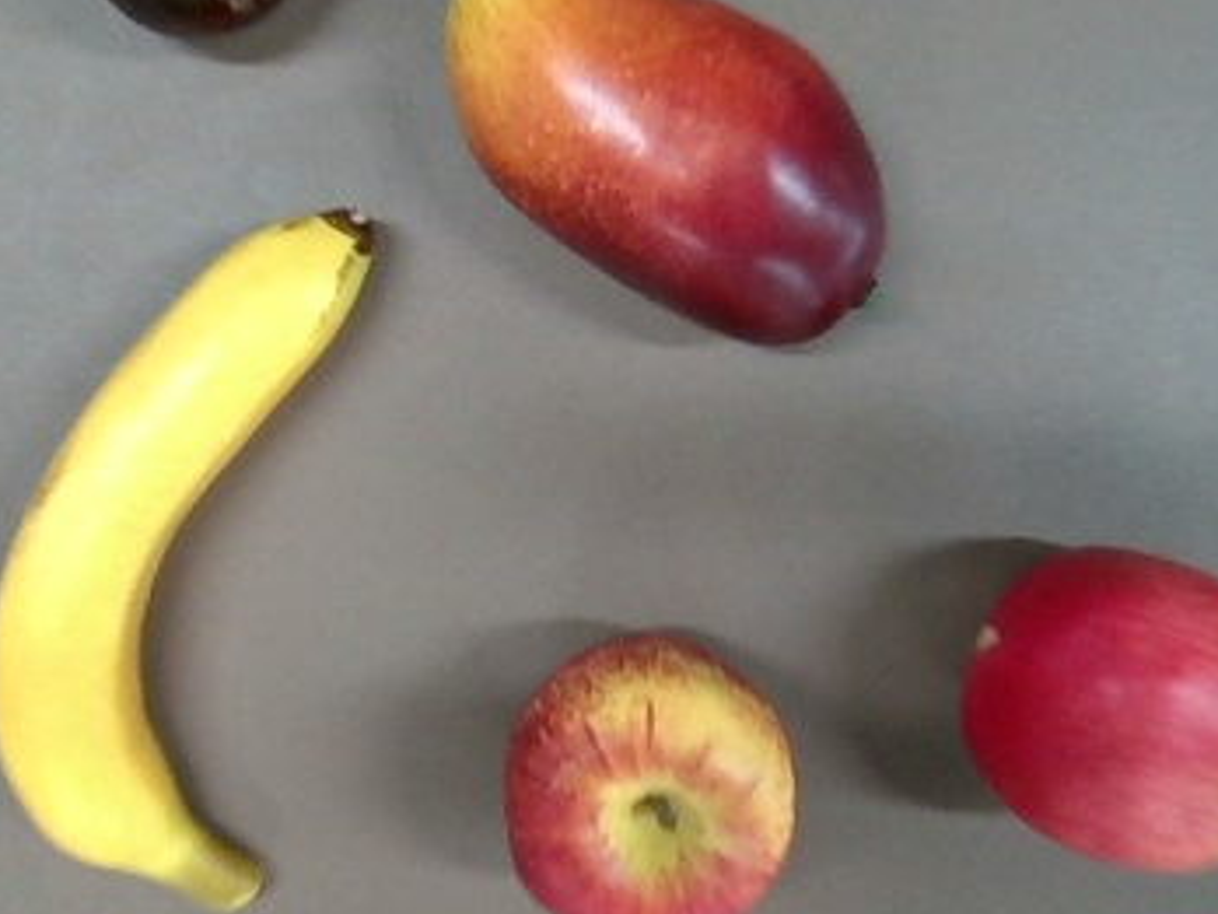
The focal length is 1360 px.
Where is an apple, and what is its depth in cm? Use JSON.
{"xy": [645, 768], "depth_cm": 31.4}
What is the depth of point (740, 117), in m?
0.299
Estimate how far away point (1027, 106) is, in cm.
34.7
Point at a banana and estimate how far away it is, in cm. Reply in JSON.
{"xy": [180, 404], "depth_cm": 33.2}
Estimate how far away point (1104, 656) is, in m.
0.303
